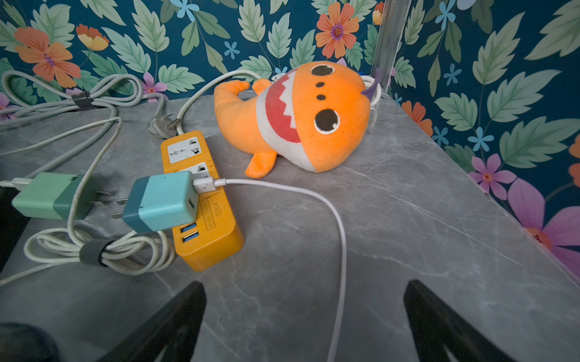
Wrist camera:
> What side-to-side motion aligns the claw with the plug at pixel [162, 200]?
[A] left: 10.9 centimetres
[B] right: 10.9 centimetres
[A]
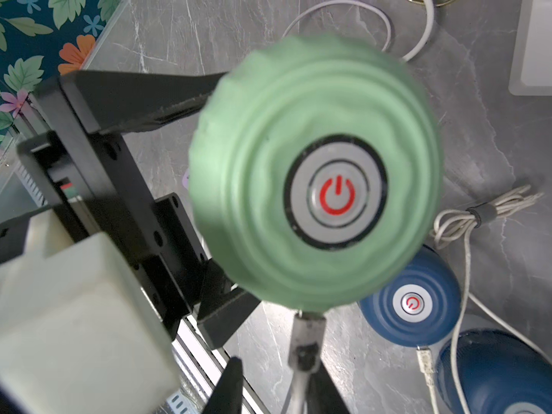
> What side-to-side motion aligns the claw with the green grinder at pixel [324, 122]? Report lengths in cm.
Right: 1.4 centimetres
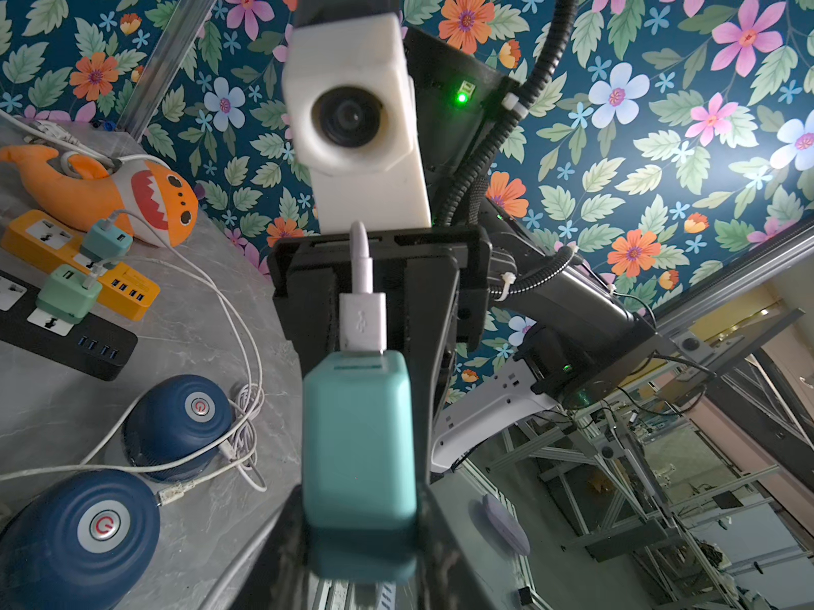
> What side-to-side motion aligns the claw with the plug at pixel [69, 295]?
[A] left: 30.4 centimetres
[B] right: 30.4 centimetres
[A]
